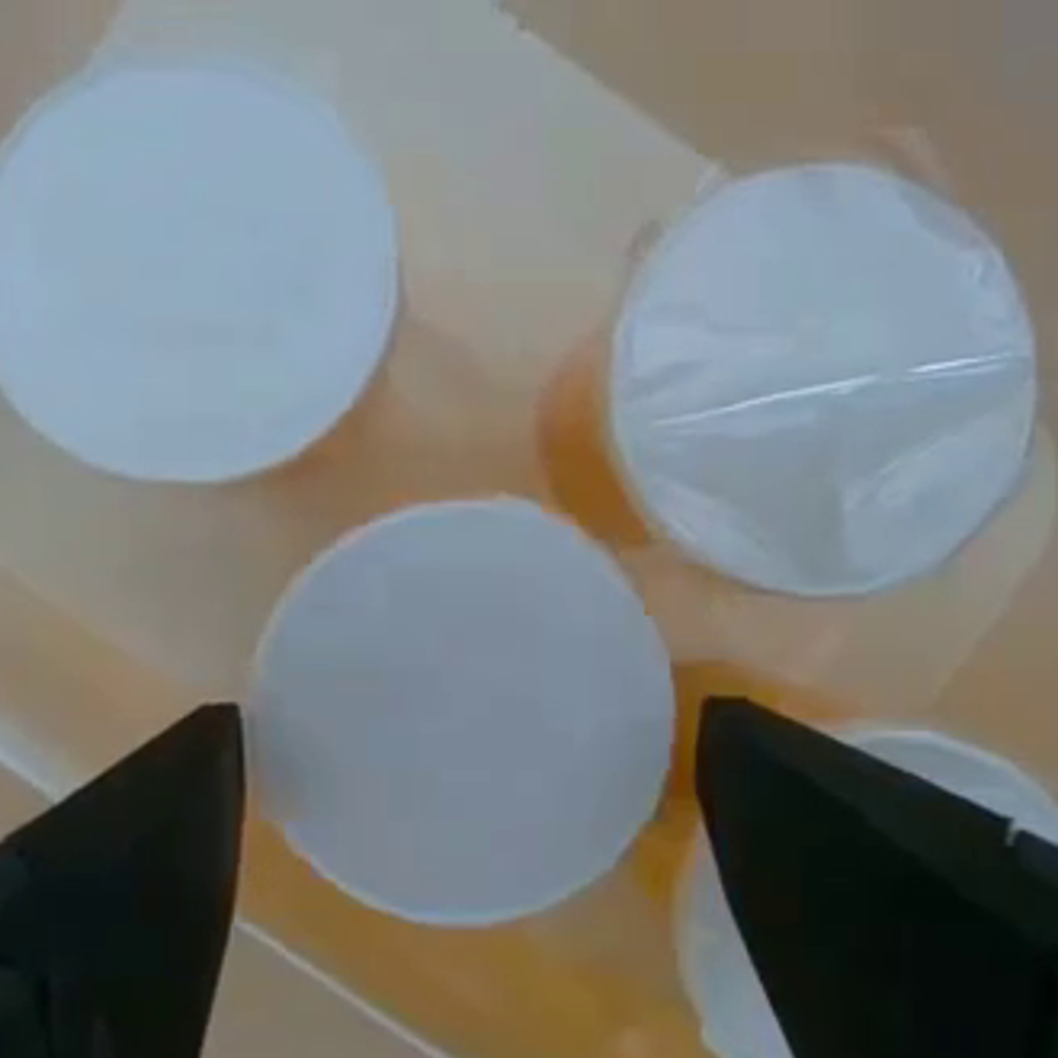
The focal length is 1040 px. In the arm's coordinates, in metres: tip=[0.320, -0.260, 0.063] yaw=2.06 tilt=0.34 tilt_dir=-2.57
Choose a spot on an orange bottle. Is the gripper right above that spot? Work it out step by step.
Orange bottle: pixel (463, 713)
Where the gripper would land: (477, 750)
Gap right in the image ≈ -0.002 m
Gap up in the image ≈ 0.005 m
Image right, in the arm's axes = (cos(yaw), sin(yaw)) = (cos(2.06), sin(2.06)) = (-0.470, 0.883)
Image up, in the arm's axes = (-sin(yaw), cos(yaw)) = (-0.883, -0.470)
Move = gap right × image right + gap up × image up = -0.002 × (-0.470, 0.883) + 0.005 × (-0.883, -0.470) = (-0.003, -0.004) m
Goal = tip + move = (0.320, -0.260) + (-0.003, -0.004) = (0.317, -0.264) m
Distance to move = √((-0.003)² + (-0.004)²) = 0.005 m
Lined up (within 0.02 m)? 0.005 < 0.02, so yes
